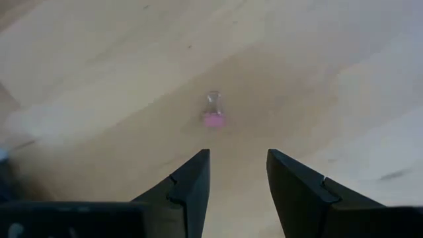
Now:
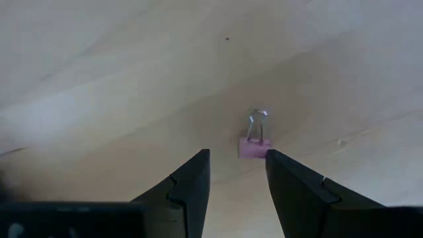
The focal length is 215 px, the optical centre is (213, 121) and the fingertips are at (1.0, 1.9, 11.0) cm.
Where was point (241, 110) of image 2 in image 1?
[203, 94]
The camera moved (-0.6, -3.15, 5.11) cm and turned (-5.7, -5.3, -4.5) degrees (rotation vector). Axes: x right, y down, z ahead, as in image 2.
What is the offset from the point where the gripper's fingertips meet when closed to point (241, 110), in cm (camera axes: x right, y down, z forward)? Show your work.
Match in image 1: (203, 94)
Lens distortion: small
Corrected for the turn = (203, 94) rotated by (5.7, 5.3, 4.5) degrees = (226, 72)
Parallax in y = 72 - 110 = -38 px
Pixels from centre = 72 - 121 = -49 px
Depth = (focal length * move down - pixels from centre * move ahead) / parallax = (215 * (-3.15) - (-49) * 5.11) / (-38) = (-677.25 - (-250.39)) / (-38) = -426.86 / (-38) = 11.2 cm
Right of the camera = (x - centre x) * depth / focal length = (241 - 213) * 11.2 / 215 = 1.5 cm
Down from the camera = (y - centre y) * depth / focal length = (110 - 121) * 11.2 / 215 = -0.6 cm
Offset = (right, down, depth) - fingertips = (1.5, -0.6, 11.2) - (1.0, 1.9, 11.0) = (0.5, -2.5, 0.2) cm
Between the fingers? no
